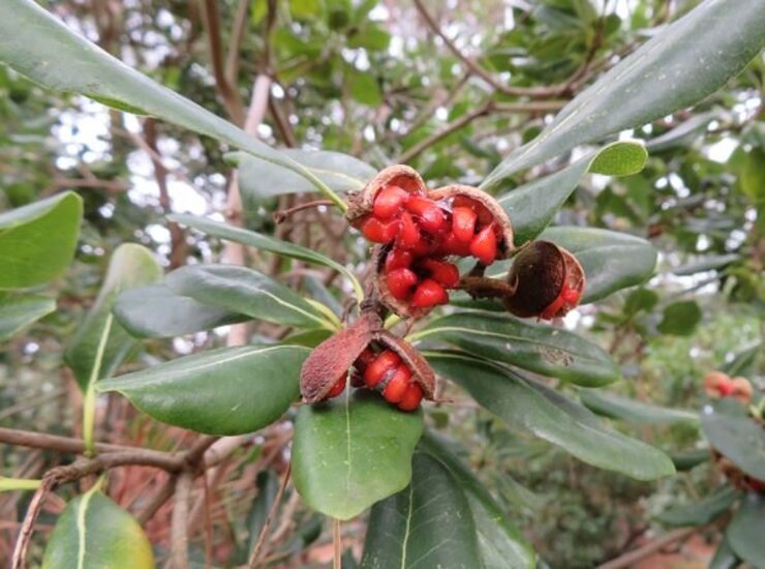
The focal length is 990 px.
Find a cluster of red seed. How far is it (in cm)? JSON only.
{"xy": [428, 241], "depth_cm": 13.3}
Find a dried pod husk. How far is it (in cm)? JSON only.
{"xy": [336, 357], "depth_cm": 13.2}
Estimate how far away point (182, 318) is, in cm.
16.4
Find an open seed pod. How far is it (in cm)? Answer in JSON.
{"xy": [544, 281], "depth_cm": 14.2}
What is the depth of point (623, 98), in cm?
13.3
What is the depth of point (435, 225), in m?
0.130
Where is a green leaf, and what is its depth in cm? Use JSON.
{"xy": [550, 416], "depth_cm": 14.7}
